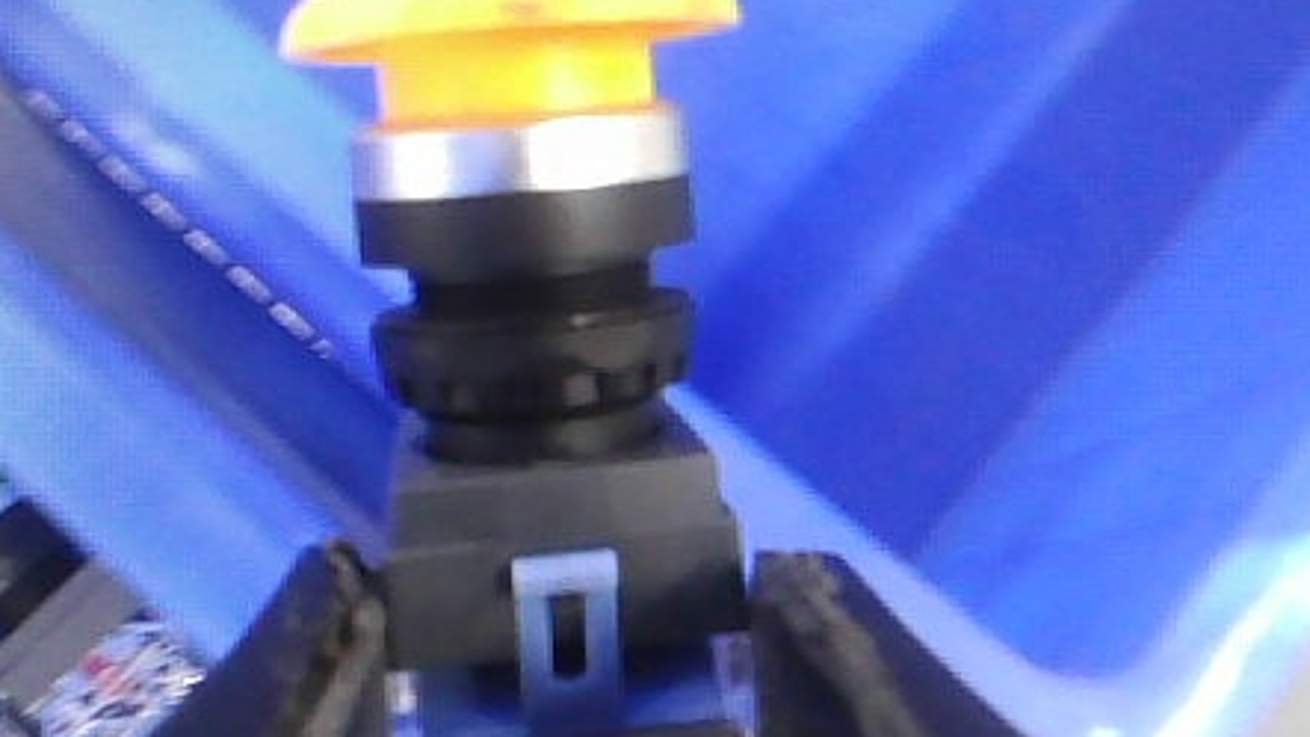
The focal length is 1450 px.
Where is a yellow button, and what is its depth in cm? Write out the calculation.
Pixel: (492, 39)
Edge pixels: (298, 58), (734, 22)
Size in the image = √((734 − 298)² + (58 − 22)²) = 437 px
Actual size ≈ 3.8 cm
Distance from the camera = focal length × actual size / size in the image = 1450 × 3.8 / 437 = 12.6 cm
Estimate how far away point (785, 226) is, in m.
0.376
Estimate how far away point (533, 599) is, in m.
0.117
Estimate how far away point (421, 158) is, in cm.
11.7
